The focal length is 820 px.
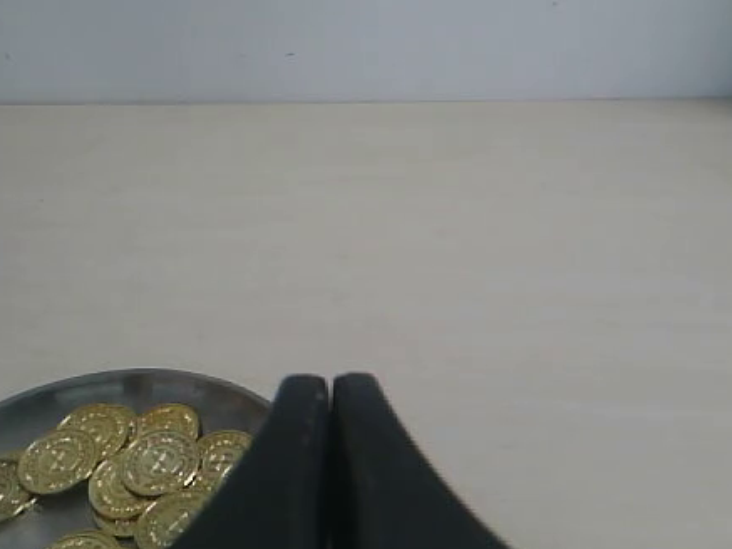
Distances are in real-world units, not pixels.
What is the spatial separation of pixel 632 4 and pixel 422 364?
1.211 feet

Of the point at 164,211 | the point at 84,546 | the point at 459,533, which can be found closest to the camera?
the point at 459,533

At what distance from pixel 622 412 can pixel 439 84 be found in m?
0.359

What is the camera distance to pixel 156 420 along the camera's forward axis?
37.8cm

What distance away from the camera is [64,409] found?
38.3 centimetres

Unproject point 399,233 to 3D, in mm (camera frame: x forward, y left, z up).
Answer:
(521, -21, 26)

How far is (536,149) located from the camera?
2.007ft

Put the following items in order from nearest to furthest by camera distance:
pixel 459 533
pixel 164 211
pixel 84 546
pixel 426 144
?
pixel 459 533 < pixel 84 546 < pixel 164 211 < pixel 426 144

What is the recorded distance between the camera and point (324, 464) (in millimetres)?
95

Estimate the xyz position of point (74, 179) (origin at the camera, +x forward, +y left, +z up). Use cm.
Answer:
(58.7, 21.1, 6.8)

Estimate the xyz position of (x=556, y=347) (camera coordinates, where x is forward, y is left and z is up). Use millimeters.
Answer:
(433, -97, -37)

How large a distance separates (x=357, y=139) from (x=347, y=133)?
0.013m

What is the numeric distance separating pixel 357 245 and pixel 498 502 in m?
0.202

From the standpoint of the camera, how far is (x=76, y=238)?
52.2 centimetres

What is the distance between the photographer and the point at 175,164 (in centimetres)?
60.3

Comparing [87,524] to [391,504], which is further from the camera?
[87,524]

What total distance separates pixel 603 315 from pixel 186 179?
0.986 ft

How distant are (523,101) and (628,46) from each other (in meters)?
0.090

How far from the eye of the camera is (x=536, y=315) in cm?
45.4

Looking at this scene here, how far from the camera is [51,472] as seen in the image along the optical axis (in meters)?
0.355

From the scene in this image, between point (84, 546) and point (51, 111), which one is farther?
point (51, 111)

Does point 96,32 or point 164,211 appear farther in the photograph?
point 96,32

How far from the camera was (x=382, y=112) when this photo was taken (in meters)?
0.671
